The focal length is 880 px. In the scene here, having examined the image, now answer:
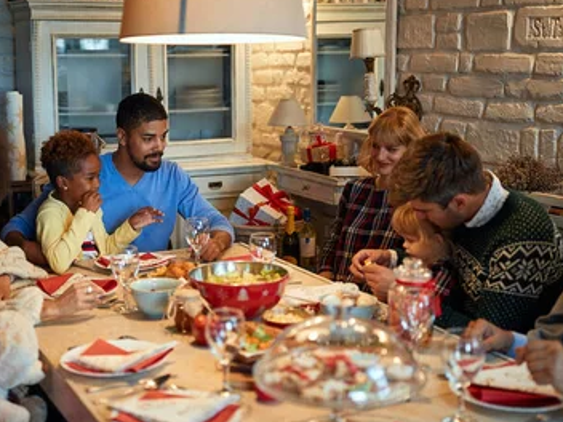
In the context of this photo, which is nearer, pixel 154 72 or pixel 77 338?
pixel 77 338

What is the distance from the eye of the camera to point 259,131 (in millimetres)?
5783

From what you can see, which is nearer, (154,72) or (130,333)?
(130,333)

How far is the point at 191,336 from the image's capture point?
216 cm

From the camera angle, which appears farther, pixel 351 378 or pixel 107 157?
pixel 107 157

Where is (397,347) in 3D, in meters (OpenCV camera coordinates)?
(0.21, 0.25, 1.65)

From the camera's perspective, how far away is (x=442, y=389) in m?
1.83

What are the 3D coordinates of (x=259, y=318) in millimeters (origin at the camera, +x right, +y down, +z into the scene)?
(-56, 276, 2252)

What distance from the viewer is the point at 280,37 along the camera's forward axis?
2.13 m

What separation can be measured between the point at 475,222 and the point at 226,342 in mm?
1018

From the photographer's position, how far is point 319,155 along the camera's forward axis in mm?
4823

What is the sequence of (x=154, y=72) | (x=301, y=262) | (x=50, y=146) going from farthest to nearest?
(x=154, y=72) → (x=301, y=262) → (x=50, y=146)

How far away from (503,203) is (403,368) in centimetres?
96

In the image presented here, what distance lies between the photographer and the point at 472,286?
242 cm

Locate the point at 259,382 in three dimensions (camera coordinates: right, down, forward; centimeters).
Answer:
(-4, 30, 155)

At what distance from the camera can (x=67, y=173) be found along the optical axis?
3.00 meters

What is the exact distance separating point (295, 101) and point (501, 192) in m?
2.87

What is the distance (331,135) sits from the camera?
5094mm

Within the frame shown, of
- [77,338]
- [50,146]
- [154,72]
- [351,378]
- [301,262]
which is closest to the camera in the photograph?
[351,378]

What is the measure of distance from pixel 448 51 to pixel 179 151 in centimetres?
198

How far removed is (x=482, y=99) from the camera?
3954 mm

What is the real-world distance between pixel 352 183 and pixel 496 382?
1572 millimetres

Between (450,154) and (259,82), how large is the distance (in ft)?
11.7
